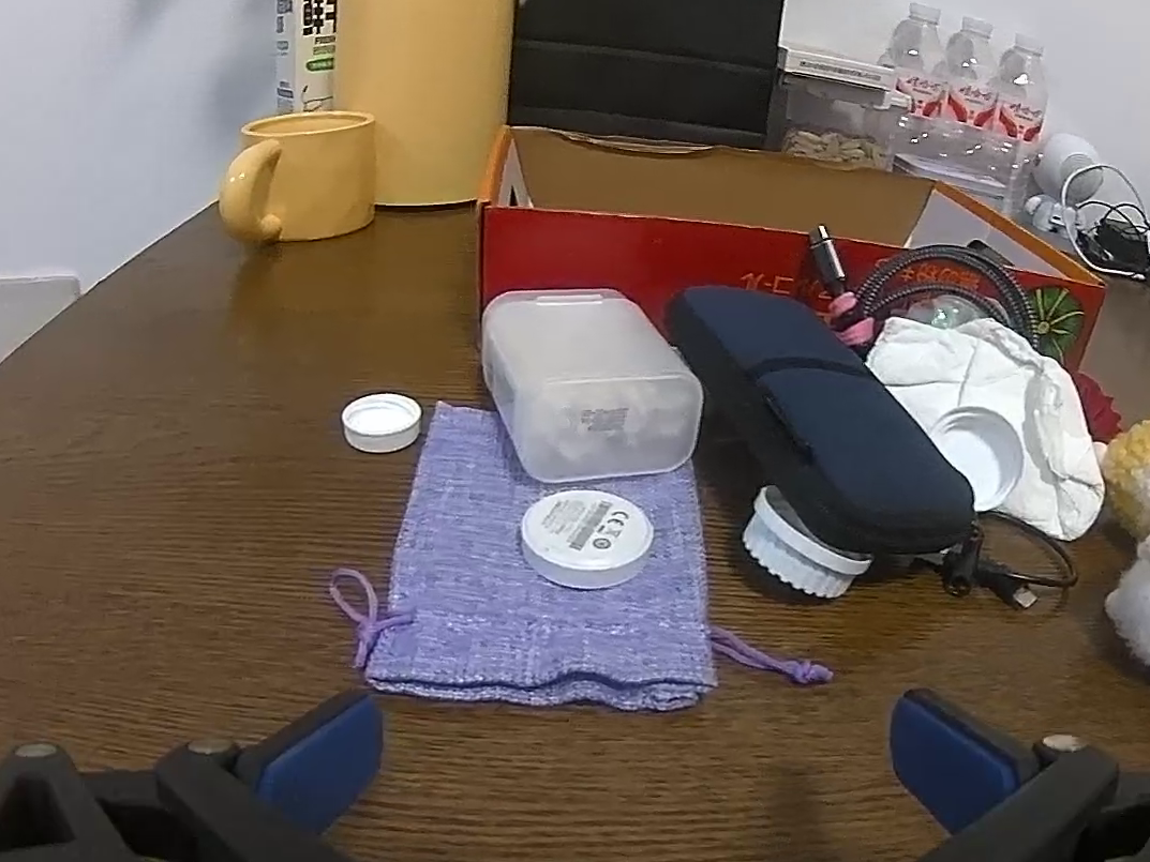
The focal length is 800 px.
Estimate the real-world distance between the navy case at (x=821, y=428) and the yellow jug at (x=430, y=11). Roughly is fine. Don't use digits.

four hundred fifty millimetres

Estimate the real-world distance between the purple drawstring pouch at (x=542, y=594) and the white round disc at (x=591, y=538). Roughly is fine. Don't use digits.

twenty-five millimetres

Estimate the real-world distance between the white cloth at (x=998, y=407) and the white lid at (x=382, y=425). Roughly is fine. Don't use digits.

two hundred forty-six millimetres

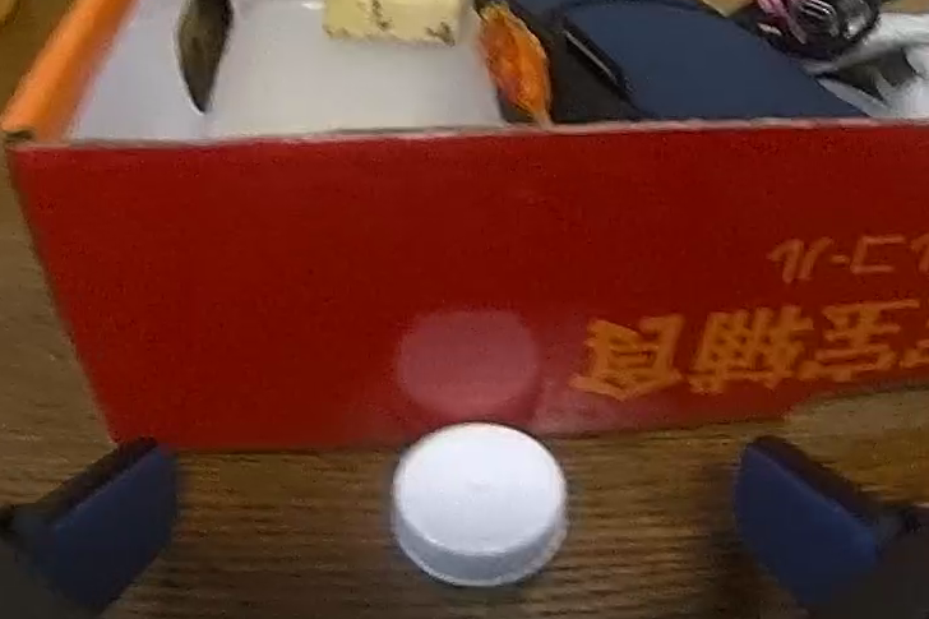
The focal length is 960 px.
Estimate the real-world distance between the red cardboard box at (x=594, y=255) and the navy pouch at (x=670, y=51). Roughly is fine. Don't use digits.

eighty-four millimetres

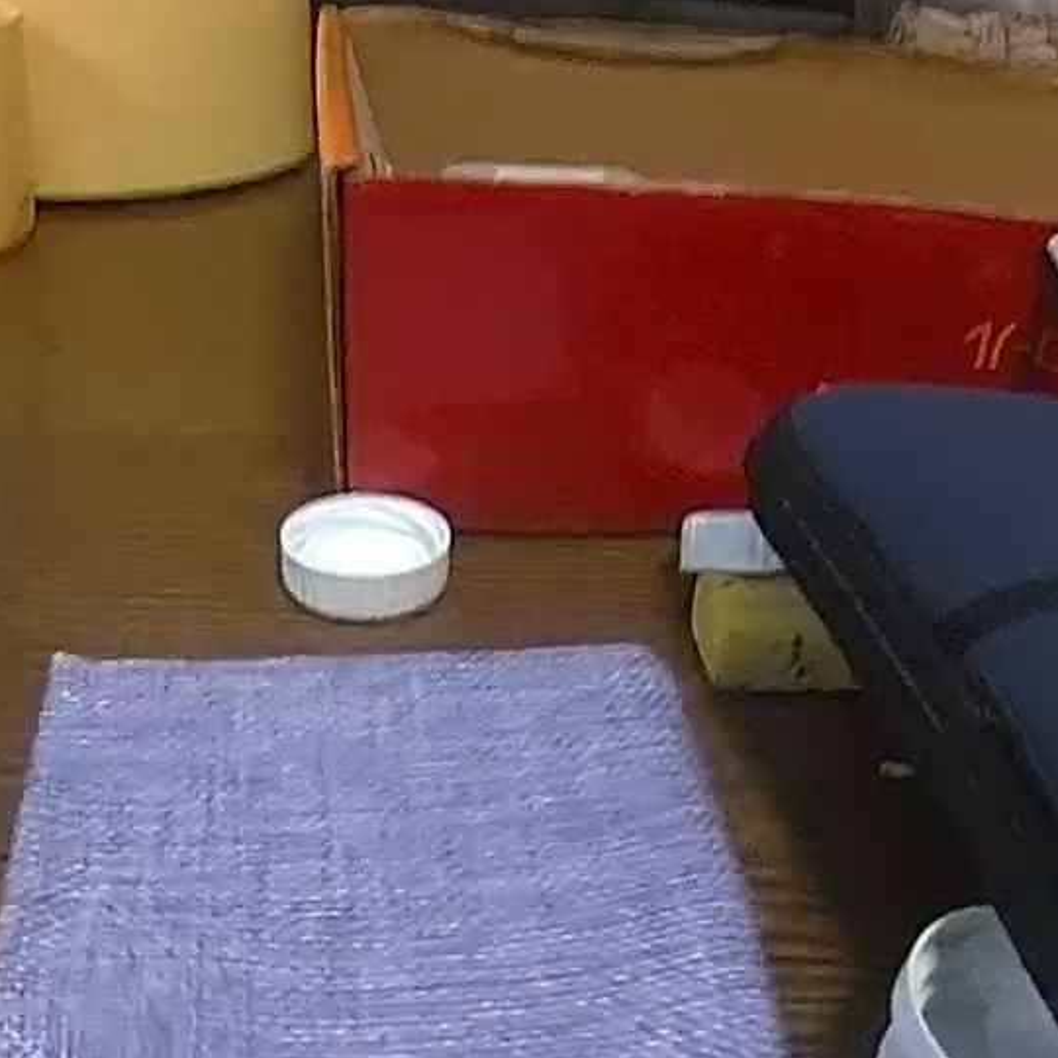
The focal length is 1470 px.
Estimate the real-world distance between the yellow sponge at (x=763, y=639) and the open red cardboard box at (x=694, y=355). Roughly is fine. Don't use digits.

fifty-eight millimetres

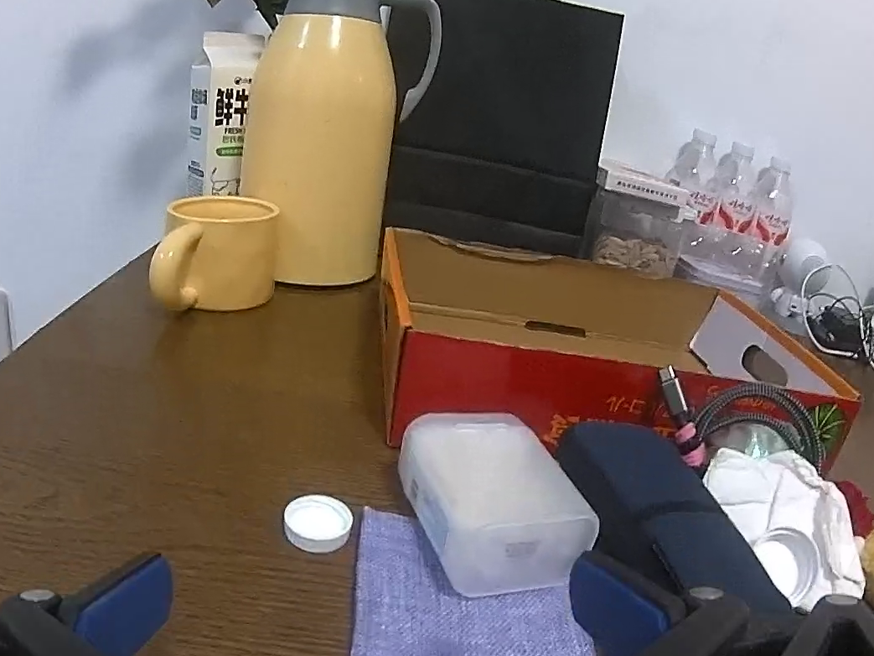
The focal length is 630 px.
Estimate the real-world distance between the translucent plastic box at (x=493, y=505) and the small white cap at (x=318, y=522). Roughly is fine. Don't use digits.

seventy-eight millimetres

